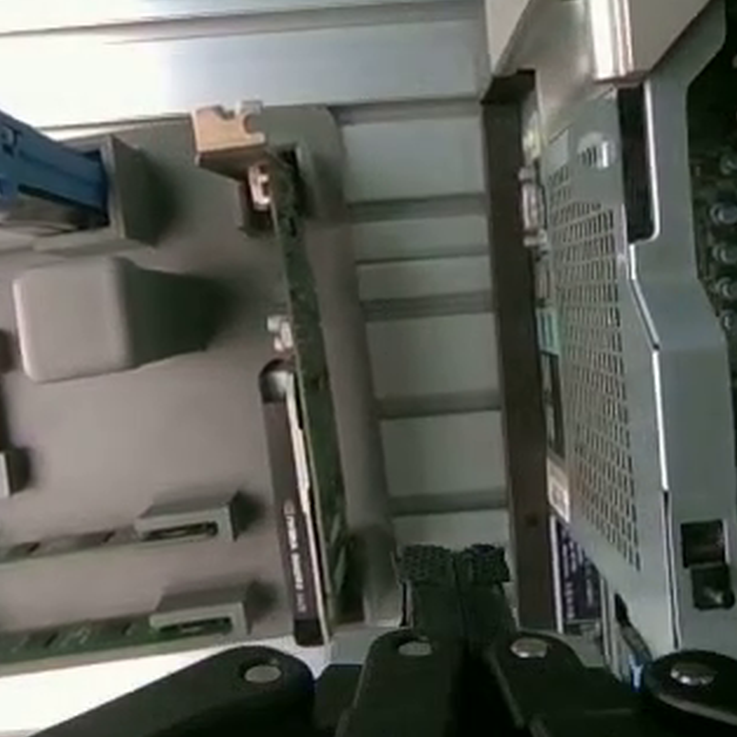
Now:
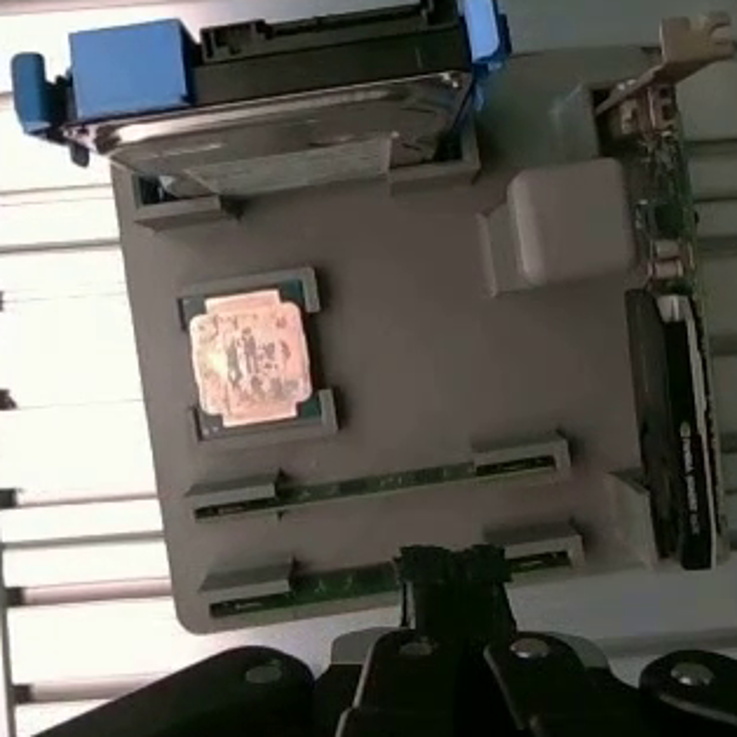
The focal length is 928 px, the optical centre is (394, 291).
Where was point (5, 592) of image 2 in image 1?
out of view
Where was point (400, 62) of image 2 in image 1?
out of view
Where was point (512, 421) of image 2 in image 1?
[193, 483]
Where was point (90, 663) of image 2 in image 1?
out of view
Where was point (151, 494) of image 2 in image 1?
out of view
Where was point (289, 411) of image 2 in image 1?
out of view
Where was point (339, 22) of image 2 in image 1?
out of view
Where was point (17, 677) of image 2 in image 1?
out of view
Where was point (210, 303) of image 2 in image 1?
out of view
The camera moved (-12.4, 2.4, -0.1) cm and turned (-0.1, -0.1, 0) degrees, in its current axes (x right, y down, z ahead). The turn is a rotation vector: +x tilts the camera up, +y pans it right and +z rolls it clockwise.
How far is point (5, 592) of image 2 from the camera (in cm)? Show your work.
Match in image 1: out of view, so can't triangulate
Estimated depth ≈ 37.6 cm
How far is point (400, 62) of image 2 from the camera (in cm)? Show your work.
Match in image 1: out of view, so can't triangulate
Estimated depth ≈ 21.8 cm
